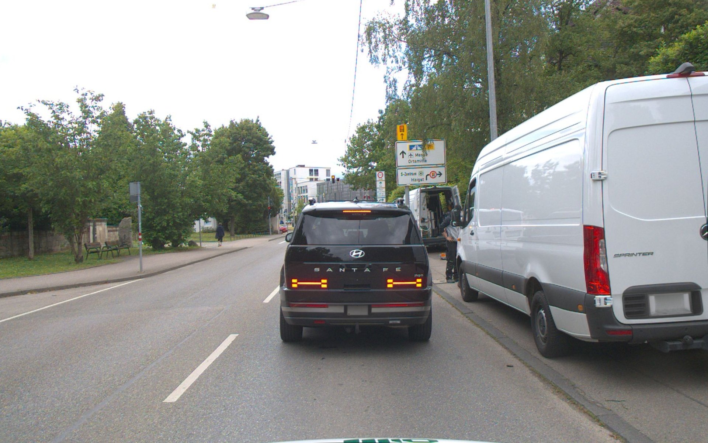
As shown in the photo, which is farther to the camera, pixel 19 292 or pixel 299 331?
pixel 19 292

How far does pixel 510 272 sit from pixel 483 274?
143 centimetres

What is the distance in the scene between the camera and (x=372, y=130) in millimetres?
64578

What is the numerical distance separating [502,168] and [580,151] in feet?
8.96

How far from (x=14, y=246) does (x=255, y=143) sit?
32.2m

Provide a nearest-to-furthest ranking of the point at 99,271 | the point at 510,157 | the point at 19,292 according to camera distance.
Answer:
the point at 510,157 → the point at 19,292 → the point at 99,271

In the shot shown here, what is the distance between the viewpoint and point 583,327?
18.3 feet

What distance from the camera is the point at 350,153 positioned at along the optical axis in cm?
6333

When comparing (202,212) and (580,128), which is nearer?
(580,128)

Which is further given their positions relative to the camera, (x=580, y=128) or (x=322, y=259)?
(x=322, y=259)

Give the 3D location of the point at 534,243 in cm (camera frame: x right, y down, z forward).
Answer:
(197, 27, 671)

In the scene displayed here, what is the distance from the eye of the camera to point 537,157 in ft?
22.1

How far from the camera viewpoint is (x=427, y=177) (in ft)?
78.9

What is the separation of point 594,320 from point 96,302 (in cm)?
1084

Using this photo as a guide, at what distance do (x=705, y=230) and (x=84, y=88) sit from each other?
22.6 meters

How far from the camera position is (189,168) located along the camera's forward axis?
3342cm

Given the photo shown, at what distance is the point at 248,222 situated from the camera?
73.1 metres

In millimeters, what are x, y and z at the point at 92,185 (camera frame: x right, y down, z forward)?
(-9989, -1137, 22194)

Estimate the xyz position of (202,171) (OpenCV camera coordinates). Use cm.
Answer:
(-941, -264, 3567)

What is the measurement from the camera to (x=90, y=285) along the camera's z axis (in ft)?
56.2

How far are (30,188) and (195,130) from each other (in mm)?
14472

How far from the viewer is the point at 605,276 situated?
5.09 meters

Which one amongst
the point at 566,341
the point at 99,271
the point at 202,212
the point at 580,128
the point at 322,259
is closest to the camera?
the point at 580,128
